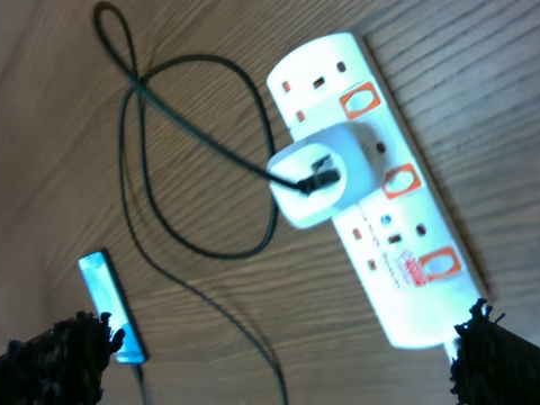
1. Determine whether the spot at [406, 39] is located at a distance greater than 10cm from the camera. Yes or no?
yes
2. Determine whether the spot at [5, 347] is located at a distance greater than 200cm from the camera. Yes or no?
no
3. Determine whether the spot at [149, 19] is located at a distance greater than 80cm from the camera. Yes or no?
no
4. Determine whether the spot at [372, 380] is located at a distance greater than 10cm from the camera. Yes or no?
yes
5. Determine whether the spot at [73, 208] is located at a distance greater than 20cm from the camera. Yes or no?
yes
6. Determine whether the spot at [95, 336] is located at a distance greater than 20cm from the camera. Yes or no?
no
